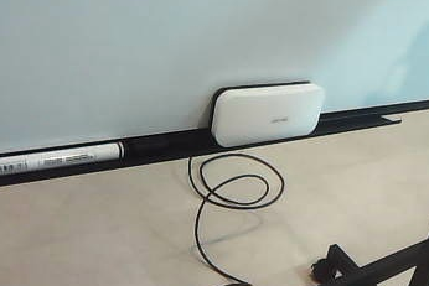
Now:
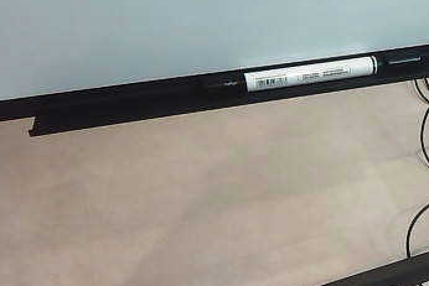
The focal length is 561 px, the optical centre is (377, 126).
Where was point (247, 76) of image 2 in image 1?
out of view
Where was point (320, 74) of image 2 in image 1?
[63, 160]
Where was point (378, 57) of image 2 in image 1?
[125, 143]
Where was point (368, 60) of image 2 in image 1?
[115, 145]
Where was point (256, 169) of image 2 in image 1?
out of view
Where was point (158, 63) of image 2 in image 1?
out of view
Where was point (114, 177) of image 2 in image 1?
out of view
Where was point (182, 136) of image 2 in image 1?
out of view
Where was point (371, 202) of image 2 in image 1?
out of view
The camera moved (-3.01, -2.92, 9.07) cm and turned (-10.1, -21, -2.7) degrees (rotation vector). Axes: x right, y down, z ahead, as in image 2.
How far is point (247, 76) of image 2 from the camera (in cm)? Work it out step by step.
Same point in image 1: out of view, so can't triangulate
Depth: about 42.8 cm
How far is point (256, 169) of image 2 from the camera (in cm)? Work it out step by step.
Same point in image 1: out of view, so can't triangulate
Depth: about 128.7 cm
